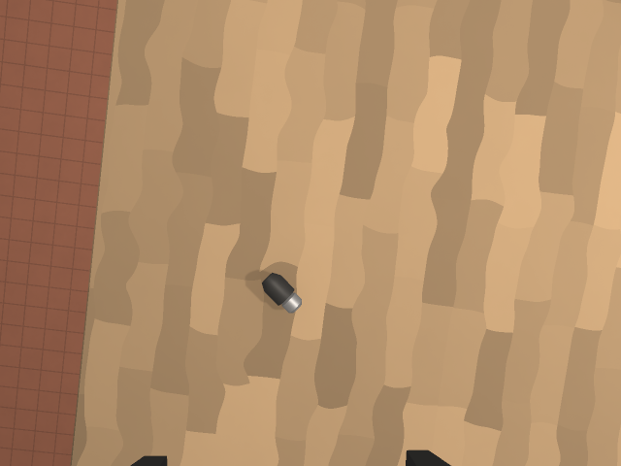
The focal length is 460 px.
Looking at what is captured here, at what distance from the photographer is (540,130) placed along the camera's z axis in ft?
1.390

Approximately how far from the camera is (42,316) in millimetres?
1027

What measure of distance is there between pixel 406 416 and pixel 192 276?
24.2 centimetres

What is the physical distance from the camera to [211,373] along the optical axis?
0.428m

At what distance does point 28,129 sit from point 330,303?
90.0 centimetres

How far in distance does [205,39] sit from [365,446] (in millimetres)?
404

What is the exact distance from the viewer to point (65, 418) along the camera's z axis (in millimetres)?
1045

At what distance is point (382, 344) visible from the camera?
1.417ft

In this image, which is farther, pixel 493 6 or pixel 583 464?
pixel 583 464

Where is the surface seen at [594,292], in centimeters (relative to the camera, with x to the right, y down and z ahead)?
(26.9, 5.7, 43.6)

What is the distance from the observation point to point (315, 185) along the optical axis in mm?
420

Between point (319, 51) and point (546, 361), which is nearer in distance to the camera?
point (319, 51)

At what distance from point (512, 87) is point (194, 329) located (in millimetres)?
367

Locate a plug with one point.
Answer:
(281, 292)

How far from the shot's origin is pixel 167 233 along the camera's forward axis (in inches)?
16.46

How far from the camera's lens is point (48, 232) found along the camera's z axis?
1.015m

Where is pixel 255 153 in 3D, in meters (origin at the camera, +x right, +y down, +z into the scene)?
(-0.050, -0.072, 0.416)
